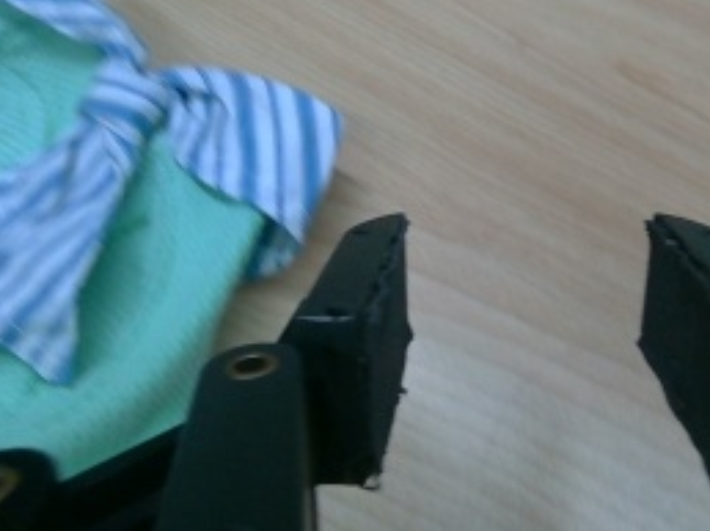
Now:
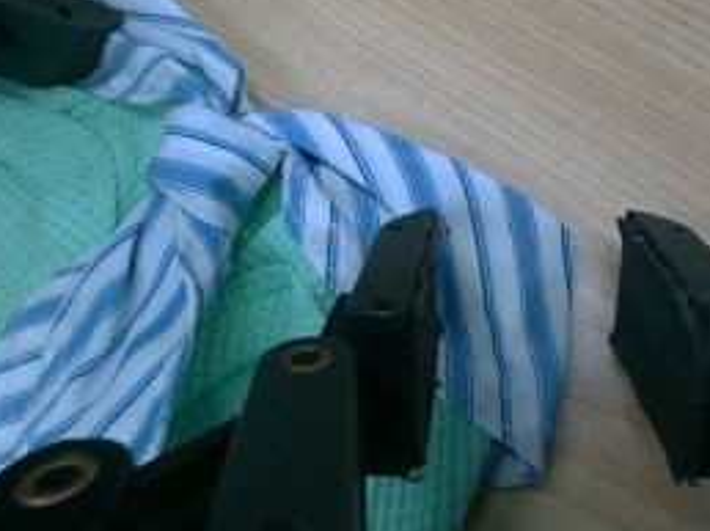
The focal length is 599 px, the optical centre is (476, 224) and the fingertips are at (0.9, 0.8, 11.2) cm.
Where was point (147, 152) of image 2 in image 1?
[72, 94]
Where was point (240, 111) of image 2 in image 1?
[149, 71]
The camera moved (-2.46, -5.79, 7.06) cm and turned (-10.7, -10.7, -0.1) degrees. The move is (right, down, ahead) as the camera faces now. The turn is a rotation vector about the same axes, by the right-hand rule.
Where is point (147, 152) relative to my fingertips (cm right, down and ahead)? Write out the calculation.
Match in image 1: (72, 94)
Lens distortion: small
Without the rotation = (72, 94) rotated by (10.7, 10.7, 0.1) degrees = (201, -10)
Shift in y = -10 - 152 = -162 px
Pixels from centre = -10 - 224 = -234 px
Depth = (focal length * move down - pixels from centre * move ahead) / shift = (599 * (-5.79) - (-234) * 7.06) / (-162) = (-3468.21 - (-1652.04)) / (-162) = -1816.17 / (-162) = 11.2 cm
Right of the camera = (x - centre x) * depth / focal length = (147 - 476) * 11.2 / 599 = -6.2 cm
Down from the camera = (y - centre y) * depth / focal length = (152 - 224) * 11.2 / 599 = -1.3 cm
Offset = (right, down, depth) - fingertips = (-6.2, -1.3, 11.2) - (0.9, 0.8, 11.2) = (-7.1, -2.1, 0.0) cm
Would the fingertips close on that exact spot? no
